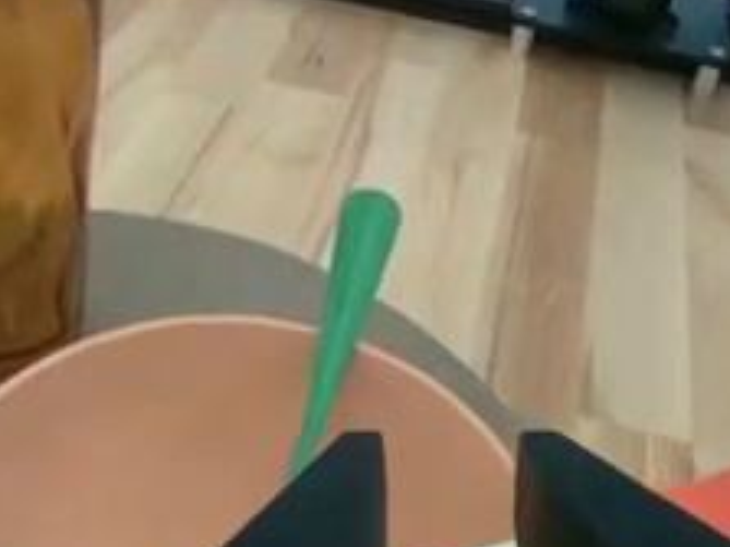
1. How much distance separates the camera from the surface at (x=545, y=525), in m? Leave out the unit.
0.092
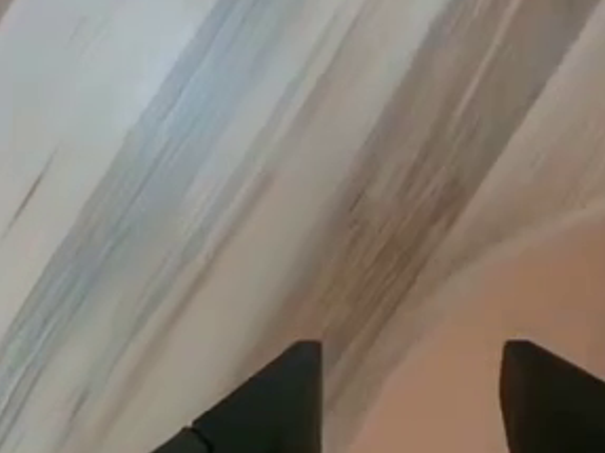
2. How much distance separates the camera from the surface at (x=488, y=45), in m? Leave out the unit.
0.188
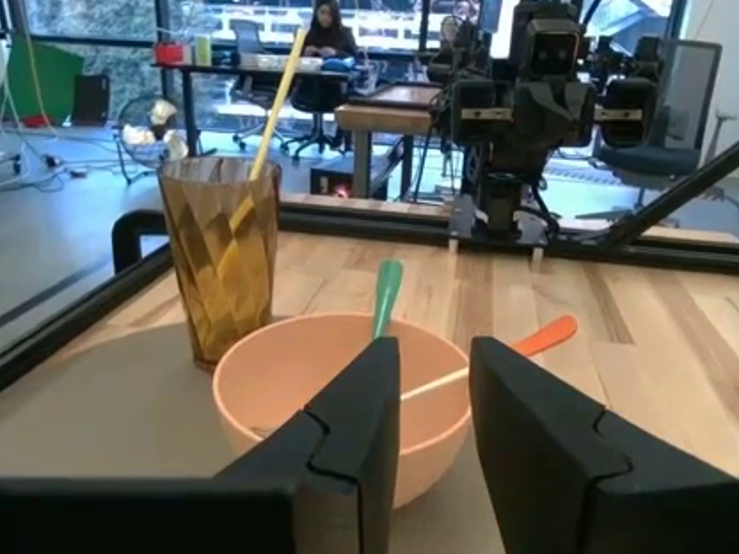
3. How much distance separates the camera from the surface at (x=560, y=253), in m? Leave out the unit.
0.727
